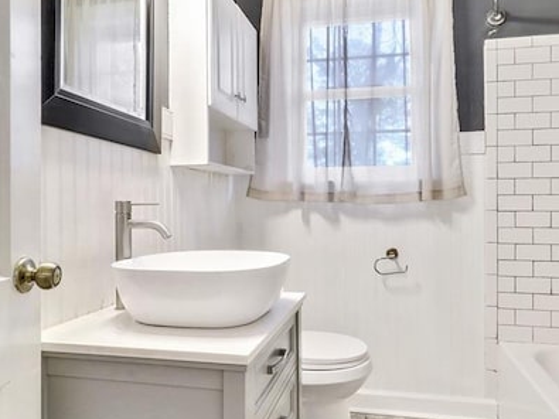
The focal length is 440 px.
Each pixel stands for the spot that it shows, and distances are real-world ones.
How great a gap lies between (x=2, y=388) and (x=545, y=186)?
224cm

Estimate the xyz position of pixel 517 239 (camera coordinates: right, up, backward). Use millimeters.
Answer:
(1160, -147, -2117)

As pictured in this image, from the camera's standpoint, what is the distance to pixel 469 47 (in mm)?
2160

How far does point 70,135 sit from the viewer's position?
1.14m

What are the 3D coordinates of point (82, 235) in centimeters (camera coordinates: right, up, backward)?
(-52, -7, -118)

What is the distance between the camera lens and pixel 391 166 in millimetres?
2192

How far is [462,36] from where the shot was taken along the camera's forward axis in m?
2.17

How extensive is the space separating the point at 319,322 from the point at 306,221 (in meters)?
0.54

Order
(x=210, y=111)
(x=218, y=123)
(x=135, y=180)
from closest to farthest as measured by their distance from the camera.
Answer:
(x=135, y=180), (x=210, y=111), (x=218, y=123)

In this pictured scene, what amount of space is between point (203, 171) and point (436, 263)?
48.5 inches

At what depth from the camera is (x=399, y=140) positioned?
218 cm

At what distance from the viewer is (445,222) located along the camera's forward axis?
2.19 meters

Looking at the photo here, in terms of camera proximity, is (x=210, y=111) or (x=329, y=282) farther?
(x=329, y=282)

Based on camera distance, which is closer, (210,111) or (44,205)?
(44,205)

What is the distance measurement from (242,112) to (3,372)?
58.8 inches

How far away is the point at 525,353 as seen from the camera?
1976 mm

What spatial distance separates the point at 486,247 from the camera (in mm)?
2147

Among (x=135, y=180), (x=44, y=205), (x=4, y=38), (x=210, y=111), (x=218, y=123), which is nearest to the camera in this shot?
(x=4, y=38)

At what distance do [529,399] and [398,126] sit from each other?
1303mm

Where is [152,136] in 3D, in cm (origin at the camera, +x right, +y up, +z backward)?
(-43, 25, -151)

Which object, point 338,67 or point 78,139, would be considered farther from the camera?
point 338,67

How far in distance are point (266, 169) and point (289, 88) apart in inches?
16.8

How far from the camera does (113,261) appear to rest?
131cm
